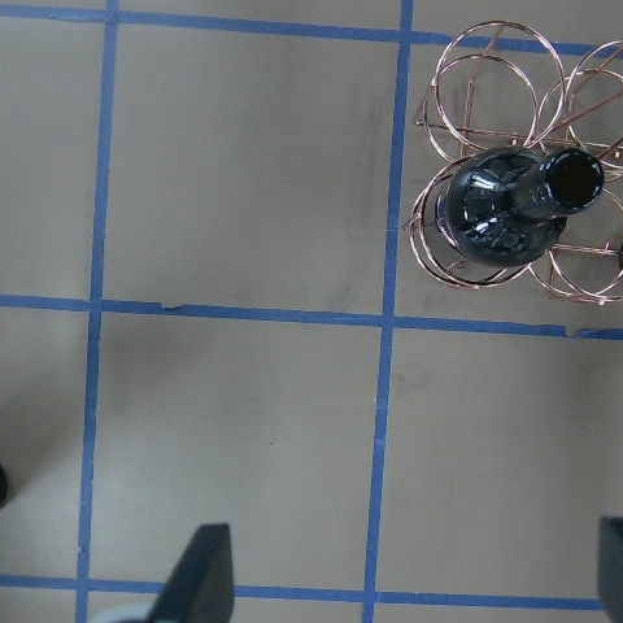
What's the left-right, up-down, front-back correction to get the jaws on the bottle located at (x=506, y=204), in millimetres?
63 millimetres to the right, 96 millimetres up, 174 millimetres forward
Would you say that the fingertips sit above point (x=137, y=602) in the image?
yes
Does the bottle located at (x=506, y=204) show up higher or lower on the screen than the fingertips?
higher
